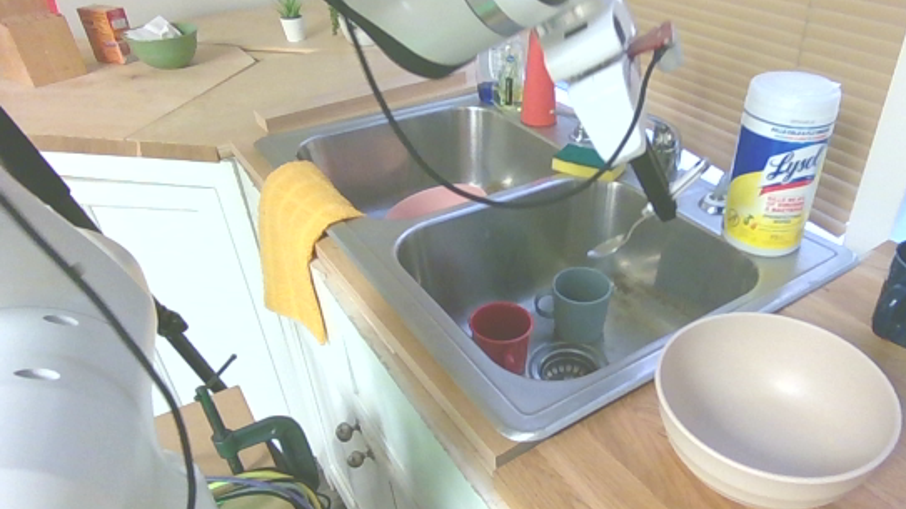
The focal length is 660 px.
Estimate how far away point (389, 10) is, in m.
0.498
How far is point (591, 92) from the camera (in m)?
0.533
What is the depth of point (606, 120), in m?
0.537
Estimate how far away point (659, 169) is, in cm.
63.9
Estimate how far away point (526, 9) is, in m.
0.479
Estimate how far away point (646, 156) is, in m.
0.627
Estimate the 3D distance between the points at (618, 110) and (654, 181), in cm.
12.8
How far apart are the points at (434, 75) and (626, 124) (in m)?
0.165
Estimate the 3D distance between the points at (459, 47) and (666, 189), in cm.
24.8
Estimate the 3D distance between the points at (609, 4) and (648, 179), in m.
0.167
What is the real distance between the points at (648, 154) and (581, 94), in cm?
11.8
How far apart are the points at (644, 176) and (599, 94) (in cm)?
13.2
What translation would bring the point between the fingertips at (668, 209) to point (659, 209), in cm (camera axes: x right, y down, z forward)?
-1.0, 0.1, -0.9
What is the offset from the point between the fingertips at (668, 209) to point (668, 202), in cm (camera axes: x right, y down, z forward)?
-0.3, -0.5, -1.5
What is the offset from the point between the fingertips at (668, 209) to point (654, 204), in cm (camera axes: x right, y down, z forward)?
-1.6, -0.4, -1.2
